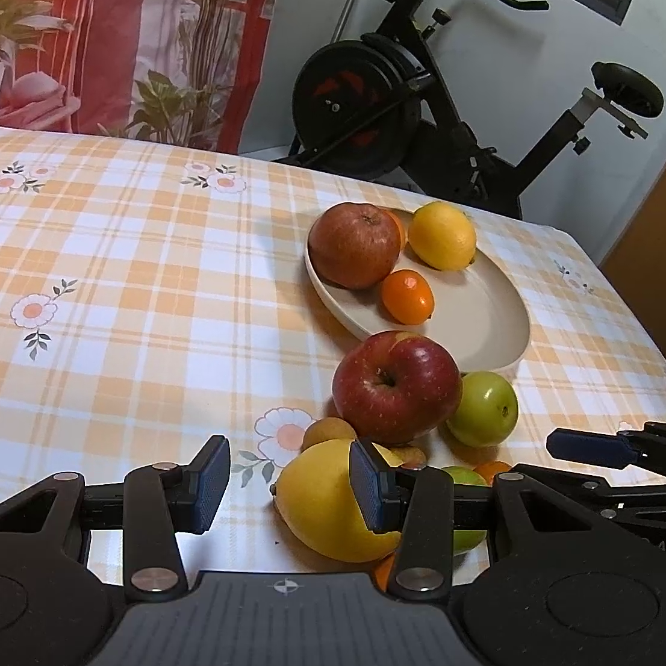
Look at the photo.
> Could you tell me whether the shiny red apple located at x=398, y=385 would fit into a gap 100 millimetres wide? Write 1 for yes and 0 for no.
1
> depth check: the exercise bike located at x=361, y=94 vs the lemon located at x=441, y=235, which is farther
the exercise bike
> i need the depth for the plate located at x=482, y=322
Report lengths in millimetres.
355 millimetres
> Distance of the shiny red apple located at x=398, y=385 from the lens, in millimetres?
221 millimetres
